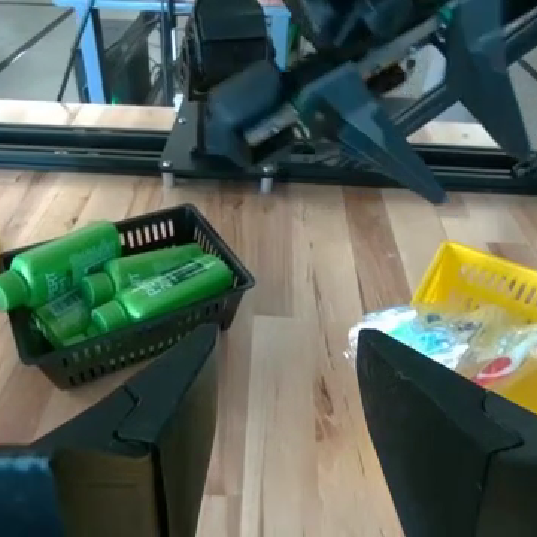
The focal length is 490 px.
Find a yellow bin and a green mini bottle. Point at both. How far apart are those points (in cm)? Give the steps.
Yellow bin: pixel (473, 278), depth ≈ 36.6 cm
Green mini bottle: pixel (129, 269), depth ≈ 34.1 cm
Offset in the image plane ≈ 25.5 cm
Depth offset = 36.6 - 34.1 = 2.5 cm
Total distance = √(offset in the image plane² + depth offset²) = √(25.5² + 2.5²) = 25.6 cm
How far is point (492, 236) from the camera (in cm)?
47.1
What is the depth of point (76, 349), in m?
0.29
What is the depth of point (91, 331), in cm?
32.4
